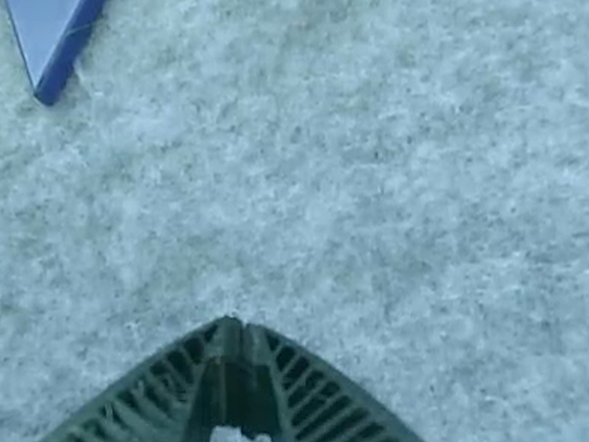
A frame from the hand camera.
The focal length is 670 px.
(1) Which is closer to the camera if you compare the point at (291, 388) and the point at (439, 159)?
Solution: point at (291, 388)
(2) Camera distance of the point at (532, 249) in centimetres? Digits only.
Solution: 14.9
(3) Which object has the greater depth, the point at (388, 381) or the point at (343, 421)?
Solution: point at (388, 381)
